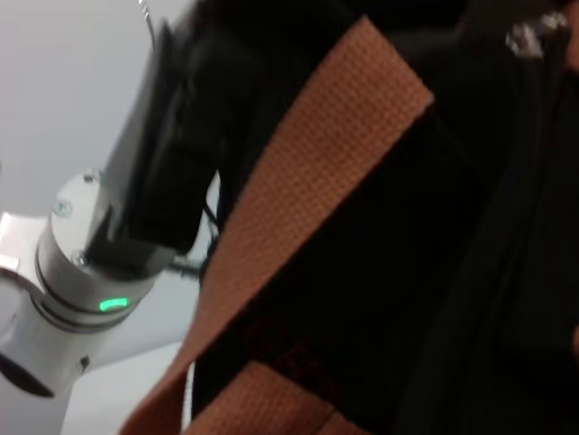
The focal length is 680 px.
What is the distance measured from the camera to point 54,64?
2.368ft

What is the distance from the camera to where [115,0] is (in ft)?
2.36

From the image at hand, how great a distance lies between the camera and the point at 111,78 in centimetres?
73.0

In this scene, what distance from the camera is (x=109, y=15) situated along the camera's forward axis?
72.2 cm

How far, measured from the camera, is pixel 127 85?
0.73 metres

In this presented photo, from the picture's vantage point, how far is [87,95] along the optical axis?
73.0 cm

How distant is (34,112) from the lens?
0.72m

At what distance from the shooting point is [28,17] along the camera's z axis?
0.71m
